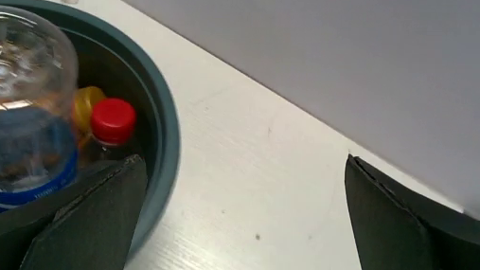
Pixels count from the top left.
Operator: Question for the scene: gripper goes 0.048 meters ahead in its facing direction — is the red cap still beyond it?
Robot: yes
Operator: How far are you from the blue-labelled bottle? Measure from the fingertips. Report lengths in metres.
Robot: 0.130 meters
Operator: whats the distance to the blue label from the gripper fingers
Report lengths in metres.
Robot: 0.175 meters
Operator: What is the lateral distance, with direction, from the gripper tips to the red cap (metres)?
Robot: 0.102 meters left
